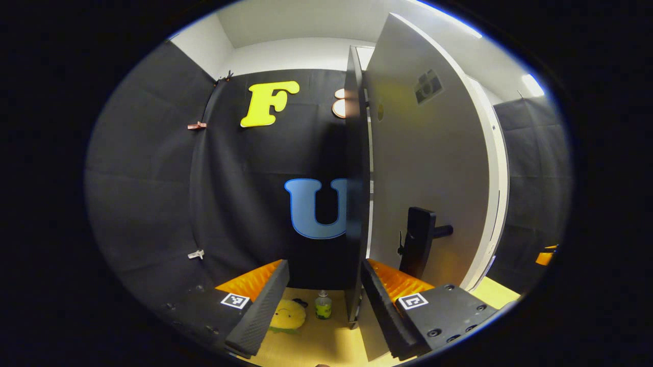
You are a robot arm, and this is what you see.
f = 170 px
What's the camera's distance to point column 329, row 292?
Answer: 25.6 inches
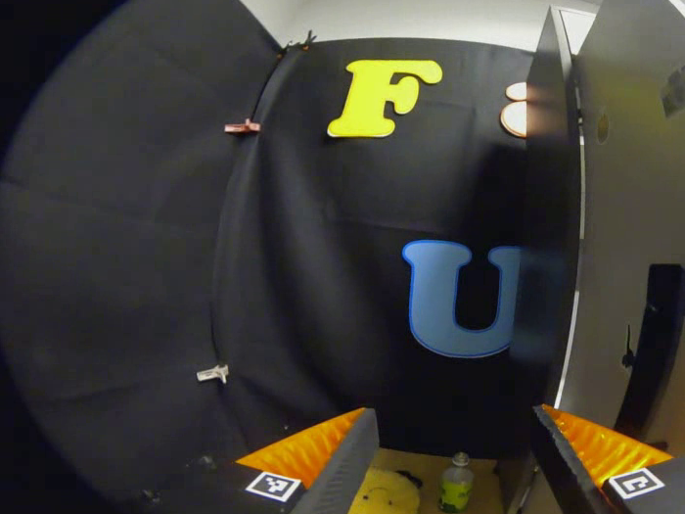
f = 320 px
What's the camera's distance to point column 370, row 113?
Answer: 29.6 inches
